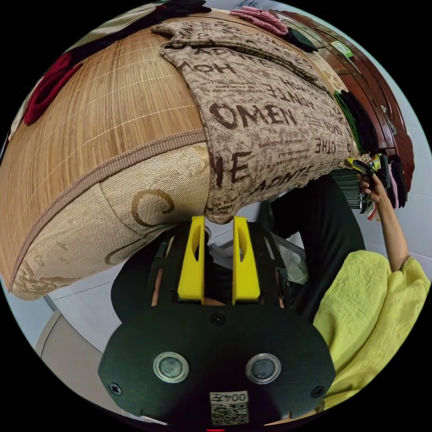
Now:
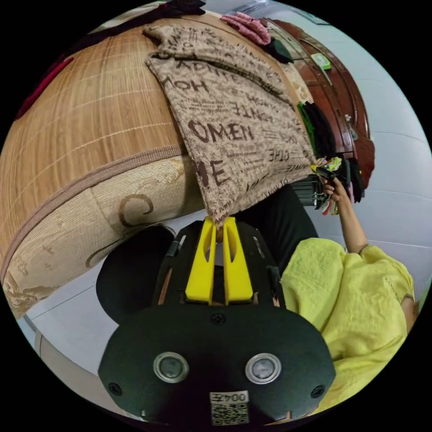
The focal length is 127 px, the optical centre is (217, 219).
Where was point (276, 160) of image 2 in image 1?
[323, 152]
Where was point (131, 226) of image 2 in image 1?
[150, 225]
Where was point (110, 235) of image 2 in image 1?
[126, 235]
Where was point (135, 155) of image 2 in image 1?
[150, 142]
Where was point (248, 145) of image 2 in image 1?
[291, 130]
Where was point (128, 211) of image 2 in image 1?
[143, 209]
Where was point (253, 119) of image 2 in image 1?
[293, 103]
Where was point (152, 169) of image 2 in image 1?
[170, 159]
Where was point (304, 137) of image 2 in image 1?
[347, 128]
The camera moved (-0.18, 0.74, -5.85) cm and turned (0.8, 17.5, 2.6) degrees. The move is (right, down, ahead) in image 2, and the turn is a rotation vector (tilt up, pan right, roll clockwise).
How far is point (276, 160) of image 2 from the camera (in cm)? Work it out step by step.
Match in image 1: (323, 152)
Lens distortion: too large to triangulate
Depth: about 42.0 cm
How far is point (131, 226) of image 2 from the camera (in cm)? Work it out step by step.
Match in image 1: (150, 225)
Lens distortion: too large to triangulate
Depth: about 21.6 cm
